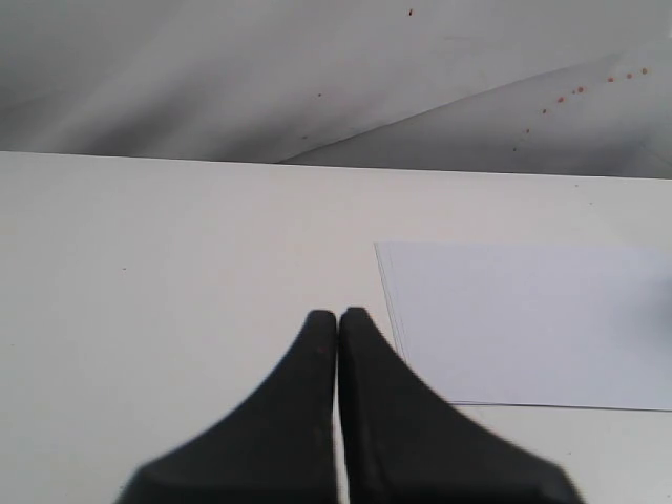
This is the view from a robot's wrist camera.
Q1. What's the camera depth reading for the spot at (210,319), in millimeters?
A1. 423 millimetres

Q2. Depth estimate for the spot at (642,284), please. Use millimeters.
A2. 508 millimetres

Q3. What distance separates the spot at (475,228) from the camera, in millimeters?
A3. 582 millimetres

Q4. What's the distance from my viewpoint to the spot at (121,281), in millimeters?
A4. 457 millimetres

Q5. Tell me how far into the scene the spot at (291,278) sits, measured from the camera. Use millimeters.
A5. 477 millimetres

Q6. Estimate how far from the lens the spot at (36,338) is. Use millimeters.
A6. 392 millimetres

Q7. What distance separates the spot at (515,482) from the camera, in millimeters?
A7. 53 millimetres

